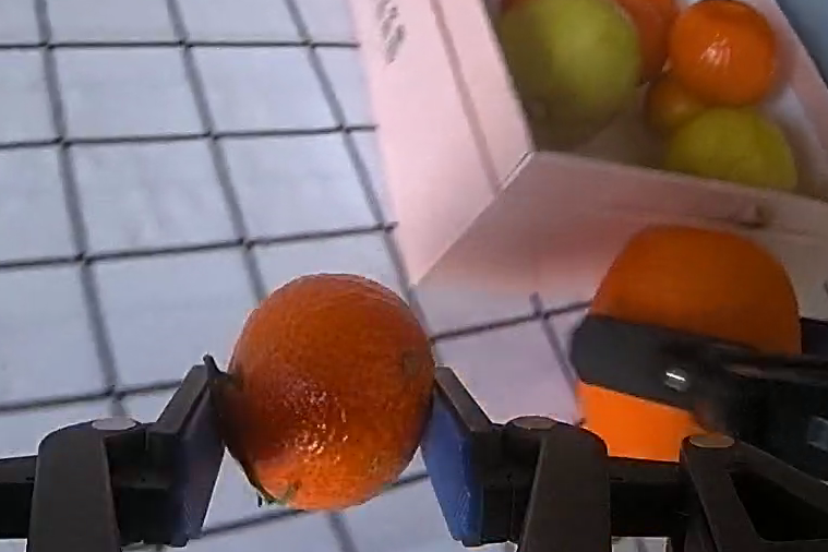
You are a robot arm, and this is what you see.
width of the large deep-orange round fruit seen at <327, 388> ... 0.034 meters
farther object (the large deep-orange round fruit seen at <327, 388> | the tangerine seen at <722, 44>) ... the tangerine
